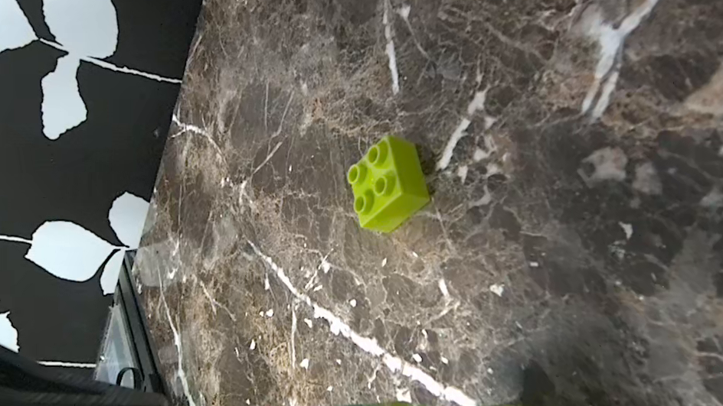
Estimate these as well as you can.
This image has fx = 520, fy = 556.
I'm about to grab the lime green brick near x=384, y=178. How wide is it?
My estimate is 1.4 inches.
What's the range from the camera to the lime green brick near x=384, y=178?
Around 9.3 inches.
